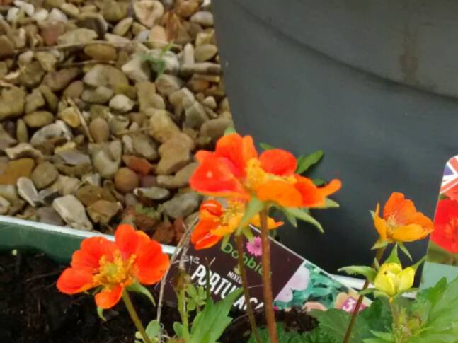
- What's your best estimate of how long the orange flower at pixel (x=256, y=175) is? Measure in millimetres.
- It's about 38 millimetres long.
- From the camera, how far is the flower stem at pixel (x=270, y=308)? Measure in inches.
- It's about 12.8 inches away.
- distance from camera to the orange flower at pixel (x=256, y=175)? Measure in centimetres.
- Depth: 30.7 centimetres.
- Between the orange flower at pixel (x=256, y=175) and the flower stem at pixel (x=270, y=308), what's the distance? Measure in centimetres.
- About 4.0 centimetres apart.
